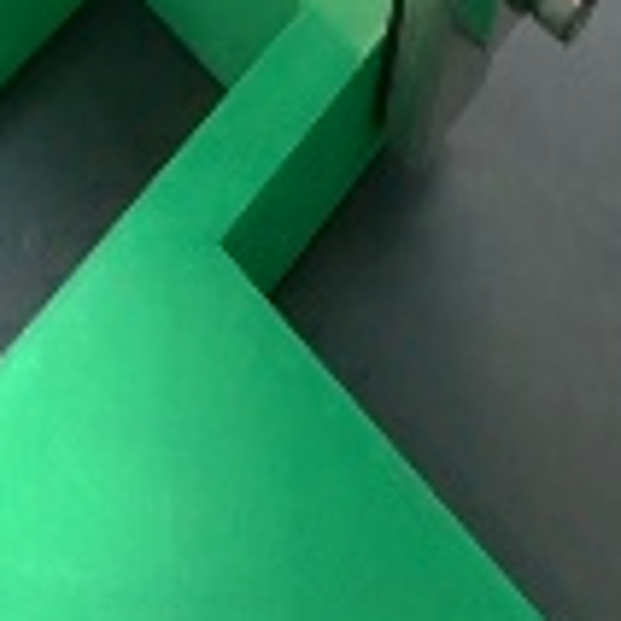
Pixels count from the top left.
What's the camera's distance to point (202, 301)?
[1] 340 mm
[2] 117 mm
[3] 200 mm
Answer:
2
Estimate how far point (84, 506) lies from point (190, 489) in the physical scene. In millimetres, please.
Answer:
12 mm.
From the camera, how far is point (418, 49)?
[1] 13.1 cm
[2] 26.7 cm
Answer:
1
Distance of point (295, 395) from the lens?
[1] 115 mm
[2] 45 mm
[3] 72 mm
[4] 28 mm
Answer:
1
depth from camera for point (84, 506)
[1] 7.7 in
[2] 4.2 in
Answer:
2
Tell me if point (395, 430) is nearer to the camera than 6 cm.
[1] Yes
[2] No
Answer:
2
